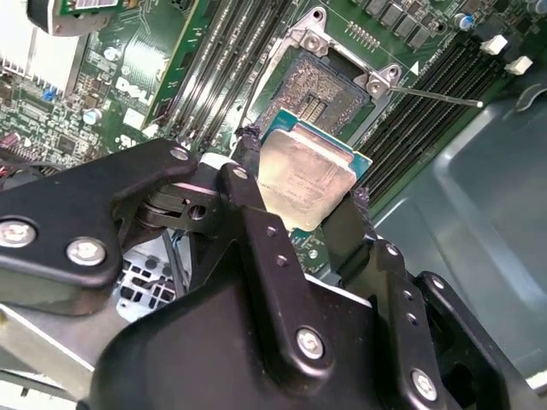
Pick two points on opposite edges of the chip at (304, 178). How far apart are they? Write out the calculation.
Real size ≈ 4.2 cm
Edge pixels: (260, 150), (340, 201)
Size in pixels = √((340 - 260)² + (201 - 150)²) = 95 px
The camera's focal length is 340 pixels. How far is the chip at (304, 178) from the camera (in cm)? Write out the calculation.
Depth = focal length · real size / size in pixels = 340 · 4.2 / 95 = 15.0 cm
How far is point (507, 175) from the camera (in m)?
0.179
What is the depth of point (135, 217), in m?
0.098
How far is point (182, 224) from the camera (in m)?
0.104
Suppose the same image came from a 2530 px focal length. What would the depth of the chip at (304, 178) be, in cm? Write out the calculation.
Depth = focal length · real size / size in pixels = 2530 · 4.2 / 95 = 111.9 cm
